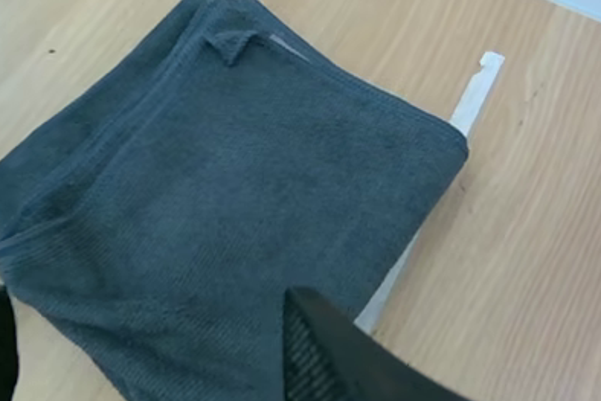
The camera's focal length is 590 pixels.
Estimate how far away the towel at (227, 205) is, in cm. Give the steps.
Actual size ≈ 20.0 cm
Edge pixels: (76, 343), (363, 81)
Size in pixels = √((363 − 76)² + (343 − 81)²) = 389 px
Depth = focal length × actual size ÷ size in pixels = 590 × 20.0 ÷ 389 = 30.3 cm
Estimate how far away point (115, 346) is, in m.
0.27
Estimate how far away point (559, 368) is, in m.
0.28
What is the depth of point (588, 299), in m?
0.29
